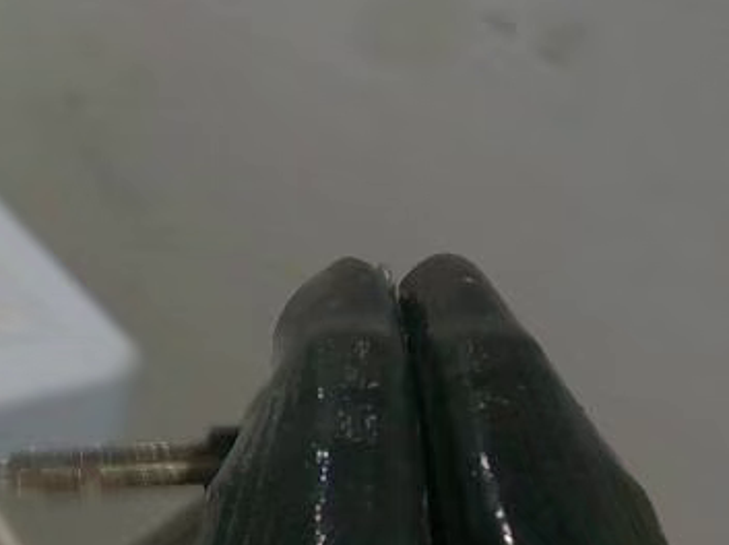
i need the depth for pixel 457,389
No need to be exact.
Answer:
~7 centimetres.
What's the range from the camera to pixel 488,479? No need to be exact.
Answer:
~6 centimetres.
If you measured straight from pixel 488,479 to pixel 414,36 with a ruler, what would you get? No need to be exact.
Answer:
~49 centimetres.
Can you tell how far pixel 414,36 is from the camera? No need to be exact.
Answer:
~52 centimetres.
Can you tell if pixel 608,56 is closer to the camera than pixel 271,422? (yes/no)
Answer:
No.
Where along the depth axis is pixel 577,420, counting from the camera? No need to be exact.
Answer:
~7 centimetres.
